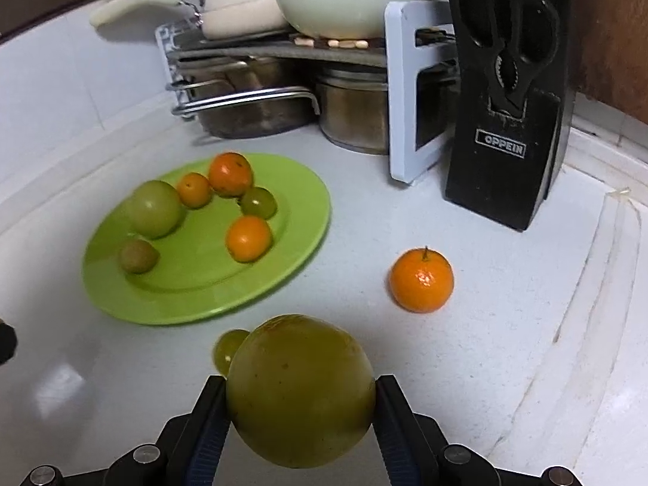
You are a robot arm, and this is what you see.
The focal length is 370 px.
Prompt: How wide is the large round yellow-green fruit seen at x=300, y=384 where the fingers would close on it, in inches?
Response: approx. 1.7 inches

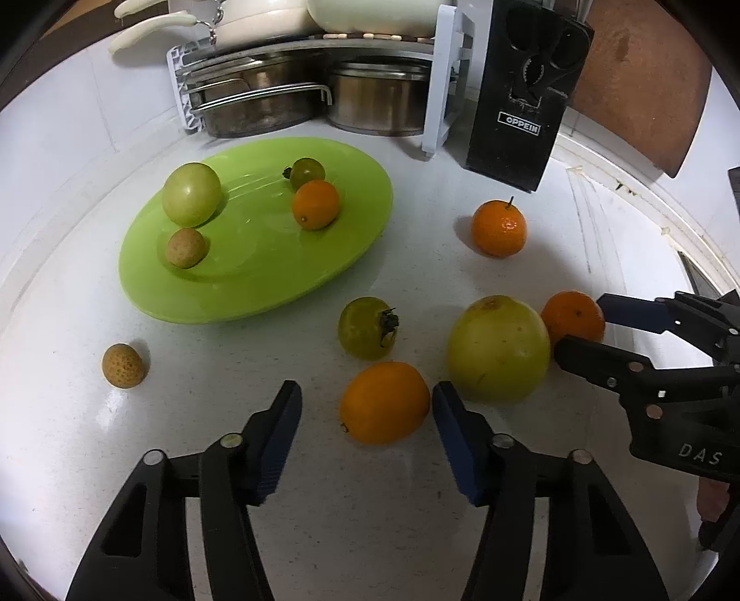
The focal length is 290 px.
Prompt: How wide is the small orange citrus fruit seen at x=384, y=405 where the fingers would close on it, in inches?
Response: approx. 1.4 inches

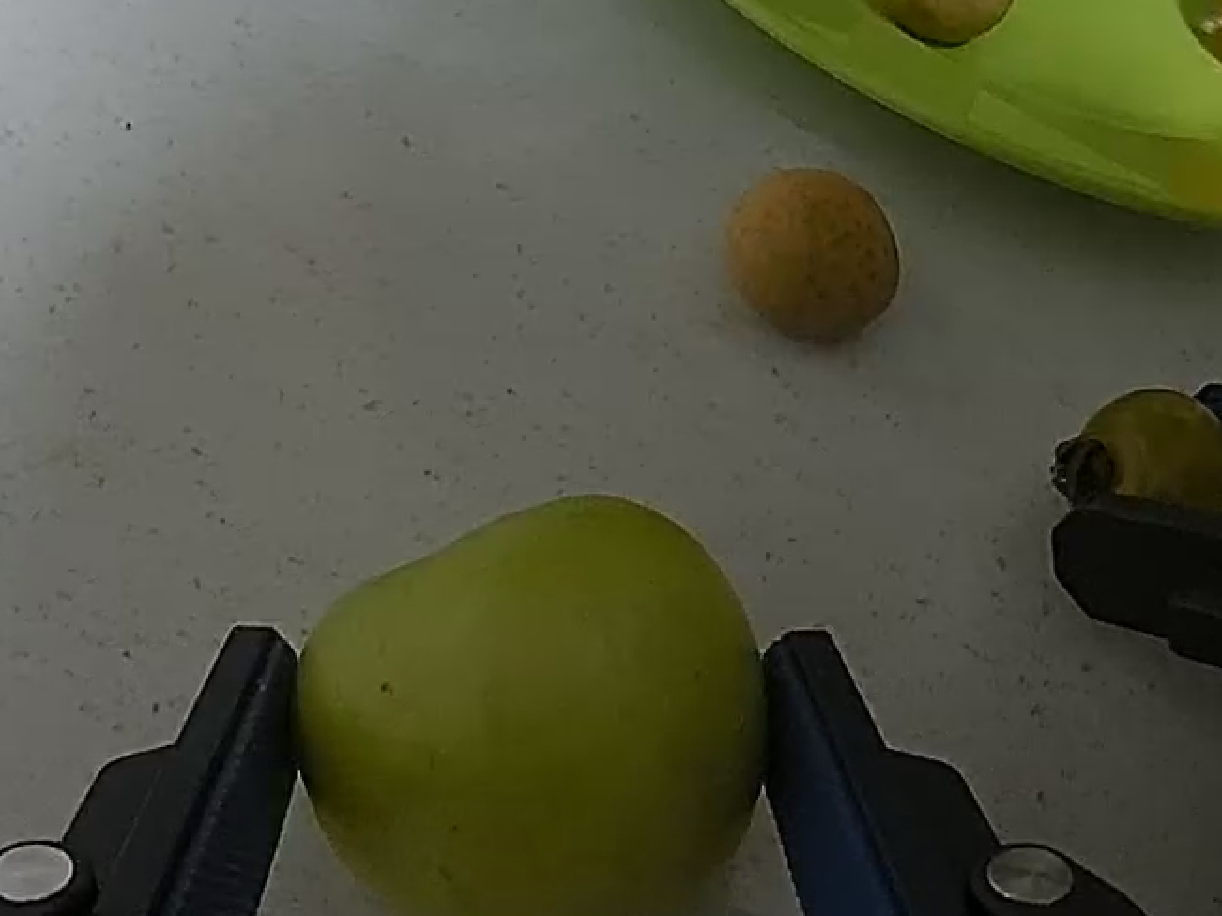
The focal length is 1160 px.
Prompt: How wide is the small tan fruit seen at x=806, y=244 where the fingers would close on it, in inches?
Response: approx. 1.1 inches

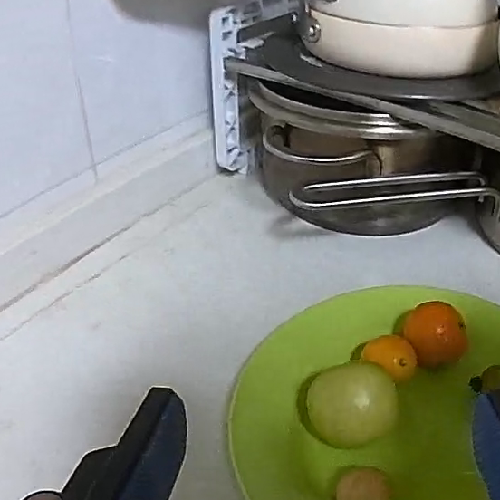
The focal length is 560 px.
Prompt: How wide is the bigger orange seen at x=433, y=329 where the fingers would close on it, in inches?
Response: approx. 1.4 inches

